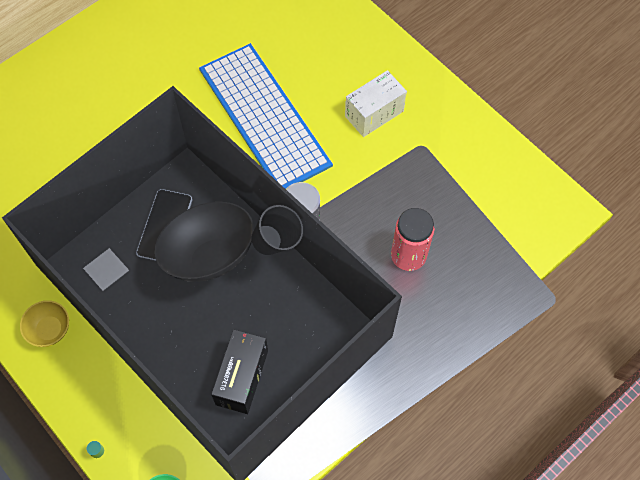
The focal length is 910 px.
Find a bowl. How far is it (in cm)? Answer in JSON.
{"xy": [44, 323], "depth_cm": 176.4}
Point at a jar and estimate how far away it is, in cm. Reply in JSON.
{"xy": [412, 239], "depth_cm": 168.1}
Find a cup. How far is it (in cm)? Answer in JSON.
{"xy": [277, 230], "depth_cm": 169.8}
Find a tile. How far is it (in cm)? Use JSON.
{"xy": [106, 269], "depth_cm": 180.8}
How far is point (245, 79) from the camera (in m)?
1.985
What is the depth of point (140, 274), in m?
1.806
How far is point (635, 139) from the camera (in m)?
2.832
